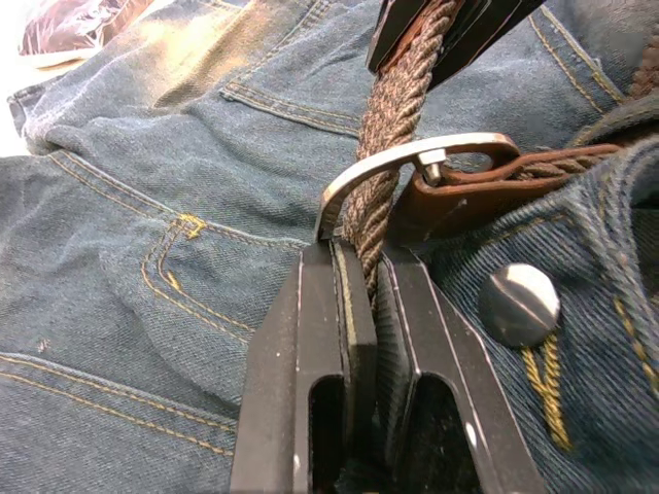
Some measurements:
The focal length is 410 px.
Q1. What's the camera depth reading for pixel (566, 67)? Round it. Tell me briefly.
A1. Around 6 in.

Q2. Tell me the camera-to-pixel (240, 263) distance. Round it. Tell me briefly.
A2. That's 6 in.

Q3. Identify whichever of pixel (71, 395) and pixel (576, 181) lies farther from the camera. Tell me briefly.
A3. Pixel (71, 395), it's more distant.

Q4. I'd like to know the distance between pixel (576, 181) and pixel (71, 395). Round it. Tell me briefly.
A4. Straight line: 7 in.

